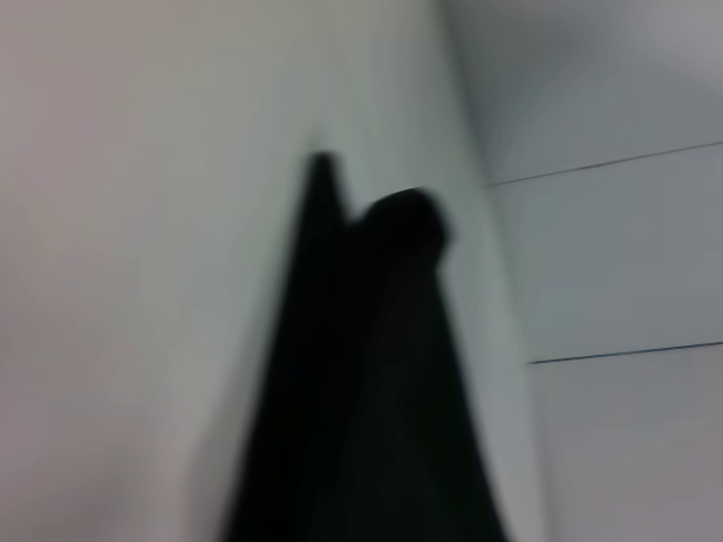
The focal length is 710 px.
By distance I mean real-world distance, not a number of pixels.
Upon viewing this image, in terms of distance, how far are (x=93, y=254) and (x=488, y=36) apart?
92.7 centimetres

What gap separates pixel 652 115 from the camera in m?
1.038

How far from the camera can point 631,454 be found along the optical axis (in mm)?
1113

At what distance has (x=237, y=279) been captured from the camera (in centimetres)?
25.1

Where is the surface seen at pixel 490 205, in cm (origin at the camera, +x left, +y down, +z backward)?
(-20.2, -10.3, -112.2)

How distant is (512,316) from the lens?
110.3 centimetres

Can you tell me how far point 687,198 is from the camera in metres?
1.093

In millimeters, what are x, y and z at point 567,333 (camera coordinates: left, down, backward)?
(-358, 108, -1246)

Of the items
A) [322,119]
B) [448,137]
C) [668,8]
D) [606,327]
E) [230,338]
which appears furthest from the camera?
[606,327]

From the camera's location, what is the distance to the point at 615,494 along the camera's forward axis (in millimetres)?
1077

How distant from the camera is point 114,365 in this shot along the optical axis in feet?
0.602

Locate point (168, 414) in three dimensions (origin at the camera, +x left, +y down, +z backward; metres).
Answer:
(0.055, 0.041, -0.203)

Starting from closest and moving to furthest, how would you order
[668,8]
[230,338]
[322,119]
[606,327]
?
[230,338]
[322,119]
[668,8]
[606,327]

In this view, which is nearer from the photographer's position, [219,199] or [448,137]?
[219,199]

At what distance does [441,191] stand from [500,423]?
0.277 m

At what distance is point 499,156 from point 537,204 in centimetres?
10.1

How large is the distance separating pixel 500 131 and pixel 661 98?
0.738 ft

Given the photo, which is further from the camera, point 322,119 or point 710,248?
point 710,248

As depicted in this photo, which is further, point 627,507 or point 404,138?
point 627,507

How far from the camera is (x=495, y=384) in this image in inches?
31.41

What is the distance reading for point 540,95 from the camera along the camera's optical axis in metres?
1.050

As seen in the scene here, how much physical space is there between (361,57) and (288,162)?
17.8 centimetres

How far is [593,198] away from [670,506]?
46.8cm
